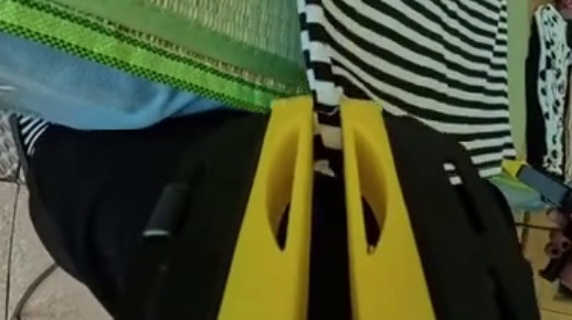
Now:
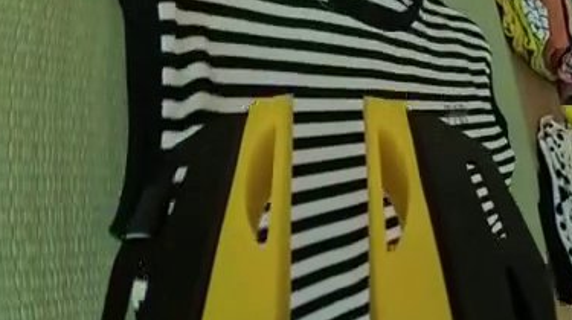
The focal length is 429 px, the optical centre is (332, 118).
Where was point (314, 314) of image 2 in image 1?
out of view
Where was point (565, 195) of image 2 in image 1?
[549, 66]
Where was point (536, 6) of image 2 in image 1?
out of view
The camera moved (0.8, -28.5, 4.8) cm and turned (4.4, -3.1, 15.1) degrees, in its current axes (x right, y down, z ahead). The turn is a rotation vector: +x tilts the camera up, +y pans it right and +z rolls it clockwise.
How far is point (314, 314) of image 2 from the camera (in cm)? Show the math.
Match in image 1: out of view, so can't triangulate
Estimated depth ~ 25.9 cm
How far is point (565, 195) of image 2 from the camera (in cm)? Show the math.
Match in image 1: (549, 66)
Lens distortion: too large to triangulate
Estimated depth ~ 68.1 cm
